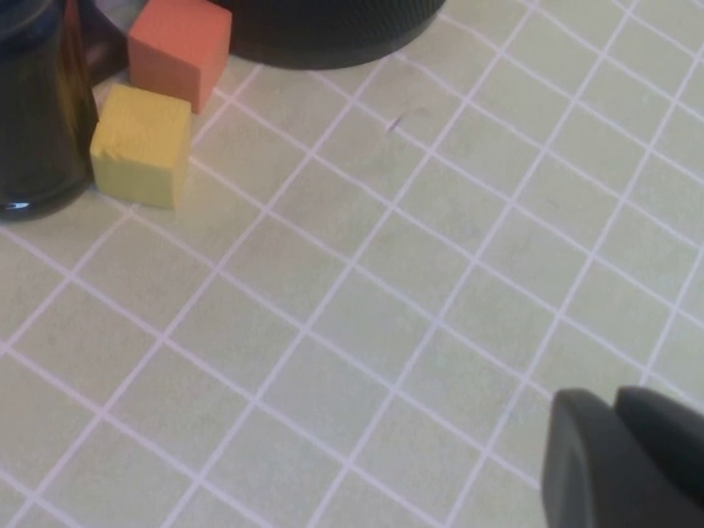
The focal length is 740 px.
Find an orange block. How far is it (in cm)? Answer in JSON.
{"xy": [180, 48], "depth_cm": 34.1}
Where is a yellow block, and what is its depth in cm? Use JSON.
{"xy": [140, 144], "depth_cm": 32.0}
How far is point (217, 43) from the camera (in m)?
0.351
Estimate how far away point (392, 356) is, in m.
0.347
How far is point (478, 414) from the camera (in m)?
0.345
